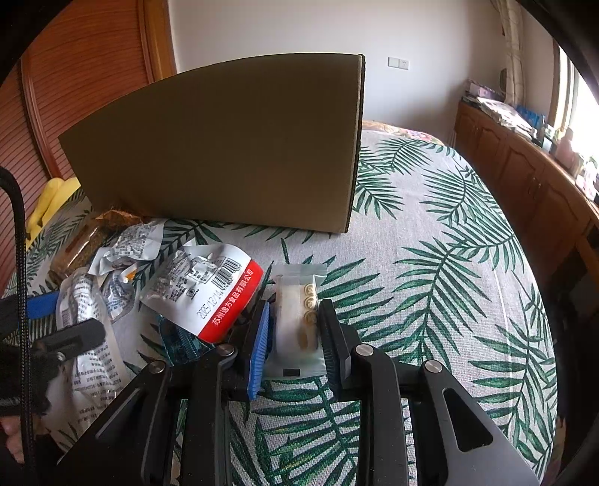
Give the pixel coordinates of a red-and-white pouch. (210, 288)
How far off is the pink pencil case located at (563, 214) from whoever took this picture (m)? can't see any pink pencil case
Where in the image do you see the tall cardboard box, and how far from the camera (in m)? (225, 150), 0.129 m
Where in the image do you see a palm-leaf cloth, and how far from the camera (in m)? (449, 262), 0.144 m
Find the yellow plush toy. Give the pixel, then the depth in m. no yellow plush toy in this image
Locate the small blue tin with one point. not in this picture
